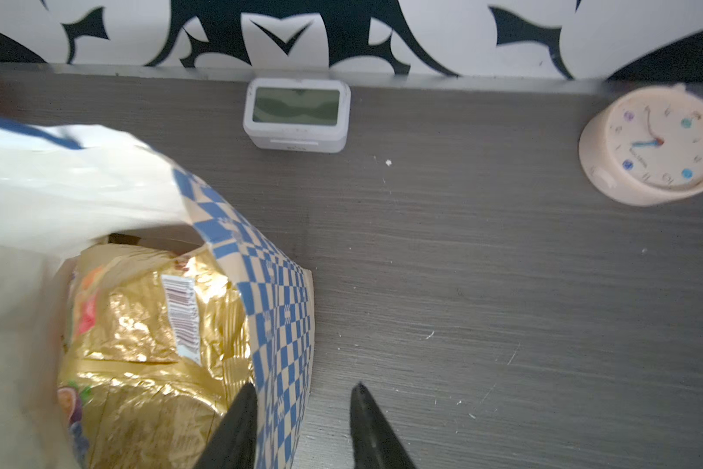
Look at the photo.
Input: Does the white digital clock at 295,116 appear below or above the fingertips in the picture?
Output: Above
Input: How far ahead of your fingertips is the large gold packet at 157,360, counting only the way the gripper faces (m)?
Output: Roughly 0.074 m
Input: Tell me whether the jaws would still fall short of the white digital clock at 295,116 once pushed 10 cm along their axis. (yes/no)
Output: Yes
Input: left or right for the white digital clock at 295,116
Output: Left
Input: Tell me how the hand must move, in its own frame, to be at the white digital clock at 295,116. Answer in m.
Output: Left by 0.022 m, up by 0.044 m and forward by 0.328 m
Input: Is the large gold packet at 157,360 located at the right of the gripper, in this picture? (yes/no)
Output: No
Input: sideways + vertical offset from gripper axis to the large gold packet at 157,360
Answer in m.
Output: Left by 0.103 m and down by 0.070 m
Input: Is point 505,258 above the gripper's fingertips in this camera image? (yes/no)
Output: Yes
